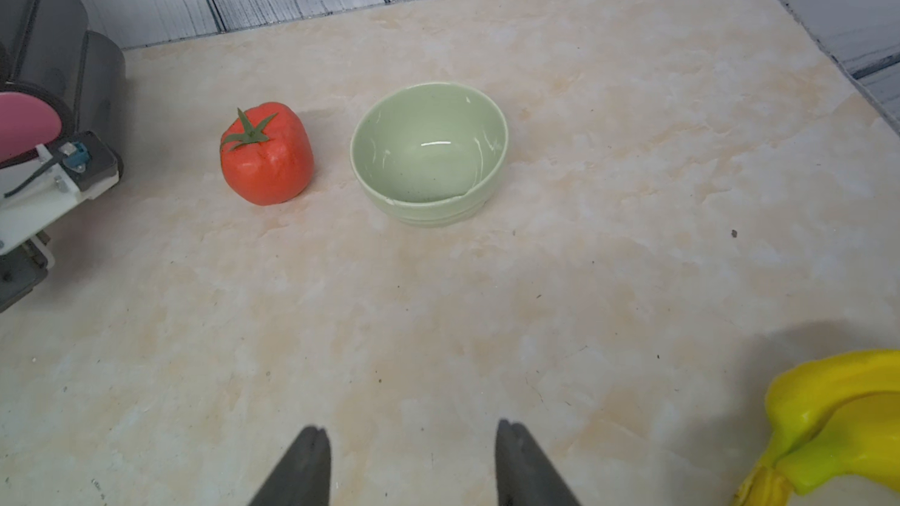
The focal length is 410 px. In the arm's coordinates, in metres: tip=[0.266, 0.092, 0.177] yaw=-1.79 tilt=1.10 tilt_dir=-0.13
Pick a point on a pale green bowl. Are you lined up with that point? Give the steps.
Pale green bowl: pixel (428, 149)
Going straight down, the gripper lands at: (467, 480)
Error right in the image ~ -0.017 m
Error up in the image ~ 0.215 m
Image right, in the arm's axes = (cos(yaw), sin(yaw)) = (cos(-1.79), sin(-1.79)) = (-0.217, -0.976)
Image up, in the arm's axes = (-sin(yaw), cos(yaw)) = (0.976, -0.217)
Move = error right * image right + error up * image up = -0.017 * (-0.217, -0.976) + 0.215 * (0.976, -0.217) = (0.214, -0.030) m
New position = tip + move = (0.266, 0.092) + (0.214, -0.030) = (0.480, 0.062) m
Distance to move = sqrt(0.214**2 + (-0.030)**2) = 0.216 m
Lined up (within 0.02 m)? 0.216 >= 0.02, so no
